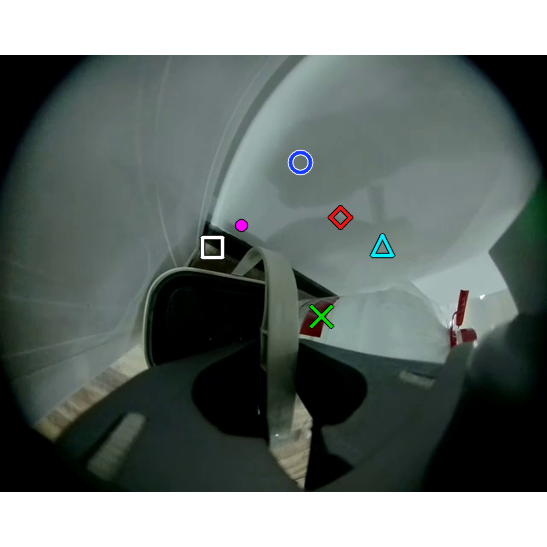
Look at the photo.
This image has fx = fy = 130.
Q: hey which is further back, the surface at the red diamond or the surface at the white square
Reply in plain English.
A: Out of the surface at the red diamond and the surface at the white square, the one further from the camera is the surface at the white square.
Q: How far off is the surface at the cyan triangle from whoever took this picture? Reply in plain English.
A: Relative to the camera, the surface at the cyan triangle sits at a depth of 21.6 cm.
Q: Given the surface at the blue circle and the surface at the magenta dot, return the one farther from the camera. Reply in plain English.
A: Between the surface at the blue circle and the surface at the magenta dot, the object deeper in the scene is the surface at the magenta dot.
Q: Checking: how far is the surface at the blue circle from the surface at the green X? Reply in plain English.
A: The distance separating the surface at the blue circle and the surface at the green X is roughly 27.9 cm.
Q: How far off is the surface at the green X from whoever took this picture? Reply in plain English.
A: By my estimate, the surface at the green X is 26.7 cm from the camera.
